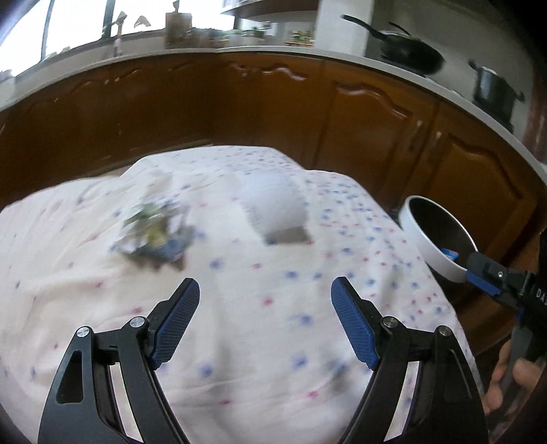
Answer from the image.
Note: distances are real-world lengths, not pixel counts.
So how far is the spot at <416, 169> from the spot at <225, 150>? 0.586 meters
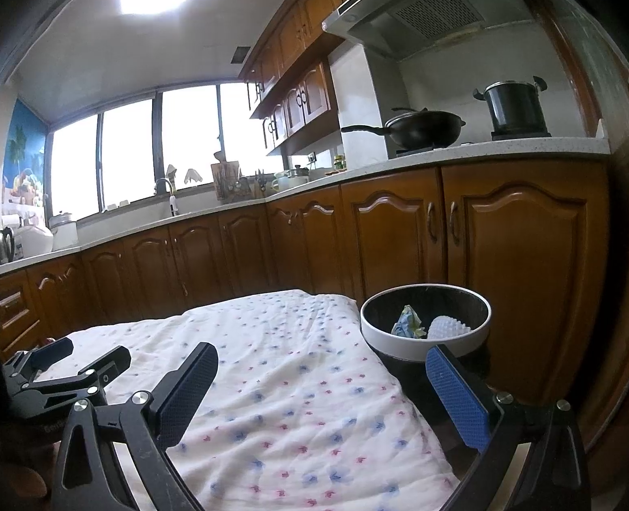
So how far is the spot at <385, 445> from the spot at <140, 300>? 1.710 meters
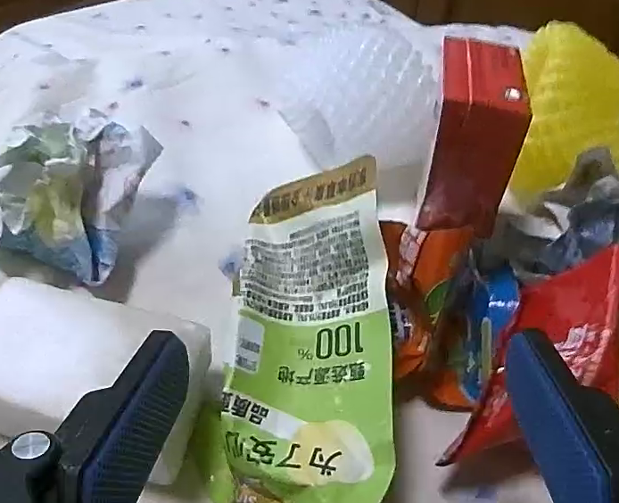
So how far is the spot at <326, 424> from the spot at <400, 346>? 0.044 meters
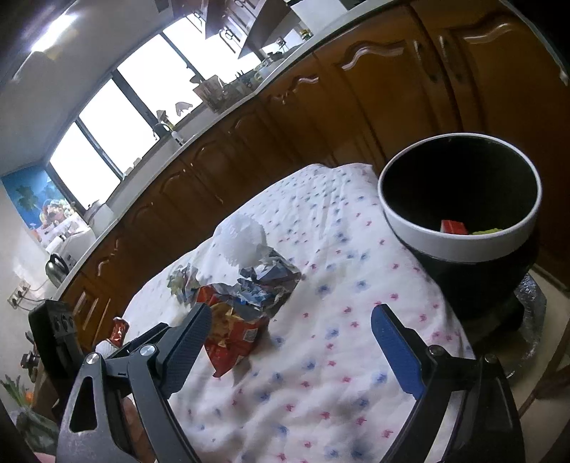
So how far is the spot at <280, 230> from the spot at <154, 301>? 0.401 meters
